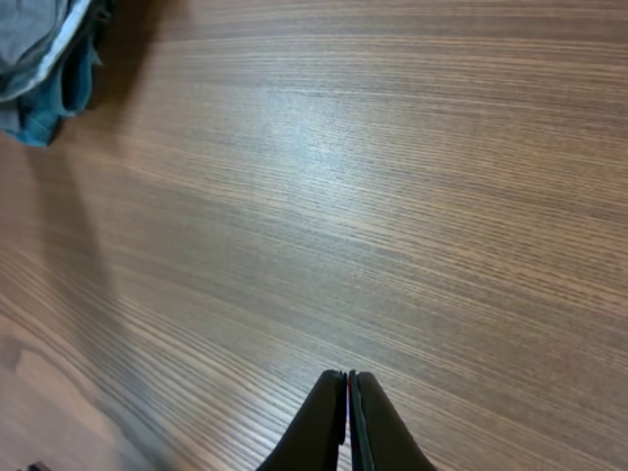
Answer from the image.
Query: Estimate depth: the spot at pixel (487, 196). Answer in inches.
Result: approx. 10.4 inches
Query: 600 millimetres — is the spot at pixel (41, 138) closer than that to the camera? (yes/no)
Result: yes
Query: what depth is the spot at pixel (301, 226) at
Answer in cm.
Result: approx. 33.5 centimetres
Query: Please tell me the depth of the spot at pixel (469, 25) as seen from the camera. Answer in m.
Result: approx. 0.274 metres
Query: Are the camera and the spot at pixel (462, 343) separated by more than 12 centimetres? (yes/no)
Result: yes
